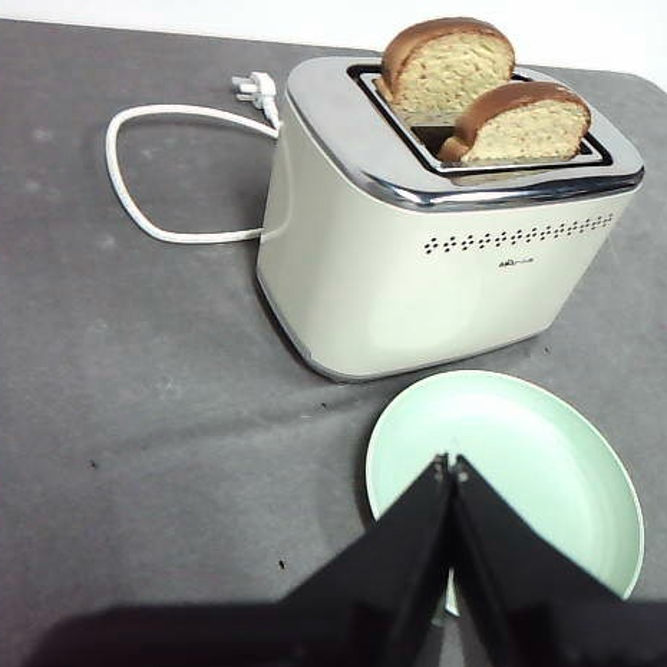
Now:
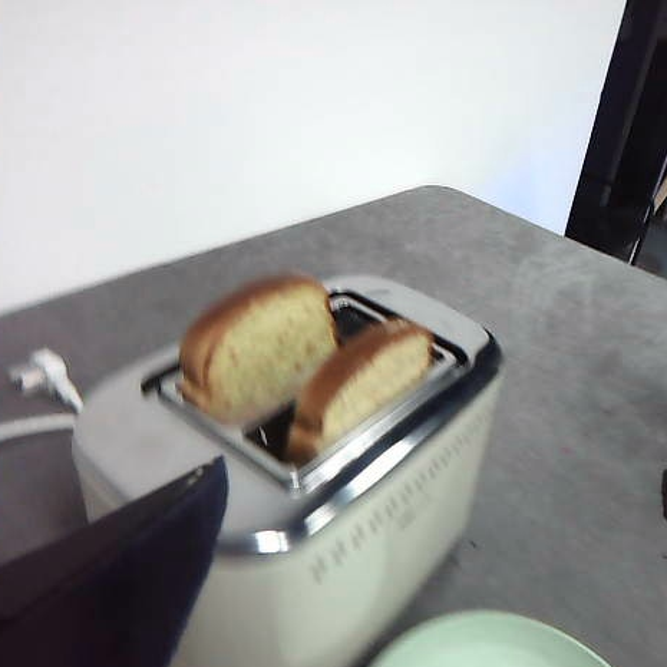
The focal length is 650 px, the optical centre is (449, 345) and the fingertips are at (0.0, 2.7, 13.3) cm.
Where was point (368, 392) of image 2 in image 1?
[520, 136]
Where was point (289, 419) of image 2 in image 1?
[448, 135]
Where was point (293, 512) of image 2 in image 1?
[428, 189]
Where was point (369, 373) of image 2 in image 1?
[527, 117]
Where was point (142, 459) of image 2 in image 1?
[334, 108]
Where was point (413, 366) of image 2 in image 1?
[563, 141]
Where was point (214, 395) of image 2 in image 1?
[398, 97]
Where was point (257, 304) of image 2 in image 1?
[458, 35]
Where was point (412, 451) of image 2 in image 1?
[538, 199]
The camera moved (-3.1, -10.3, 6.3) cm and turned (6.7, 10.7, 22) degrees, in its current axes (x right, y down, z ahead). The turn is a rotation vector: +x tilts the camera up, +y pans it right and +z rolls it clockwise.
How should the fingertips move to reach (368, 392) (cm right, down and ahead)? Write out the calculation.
Same point in image 1: (520, 136)
Lens distortion: small
Corrected for the turn = (520, 136) rotated by (-6.7, -10.7, -22) degrees = (333, 226)
Disparity in y = 226 - 392 = -166 px
Pixels from centre = 226 - 345 = -119 px
Depth = (focal length × move down - pixels from centre × move ahead) / disparity = (650 × (-10.3) - (-119) × 6.3) / (-166) = (-6695 - (-749.7)) / (-166) = -5945.3 / (-166) = 35.8 cm
Right of the camera = (x - centre x) × depth / focal length = (368 - 449) × 35.8 / 650 = -4.5 cm
Down from the camera = (y - centre y) × depth / focal length = (392 - 345) × 35.8 / 650 = 2.6 cm
Offset = (right, down, depth) - fingertips = (-4.5, 2.6, 35.8) - (0.0, 2.7, 13.3) = (-4.5, -0.1, 22.5) cm
Between the fingers? no
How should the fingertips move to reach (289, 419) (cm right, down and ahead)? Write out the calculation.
Same point in image 1: (448, 135)
Lens distortion: small
Corrected for the turn = (448, 135) rotated by (-6.7, -10.7, -22) degrees = (265, 249)
Disparity in y = 249 - 419 = -170 px
Pixels from centre = 249 - 345 = -96 px
Depth = (focal length × move down - pixels from centre × move ahead) / disparity = (650 × (-10.3) - (-96) × 6.3) / (-170) = (-6695 - (-604.8)) / (-170) = -6090.2 / (-170) = 35.8 cm
Right of the camera = (x - centre x) × depth / focal length = (289 - 449) × 35.8 / 650 = -8.8 cm
Down from the camera = (y - centre y) × depth / focal length = (419 - 345) × 35.8 / 650 = 4.1 cm
Offset = (right, down, depth) - fingertips = (-8.8, 4.1, 35.8) - (0.0, 2.7, 13.3) = (-8.8, 1.4, 22.5) cm
Between the fingers? no
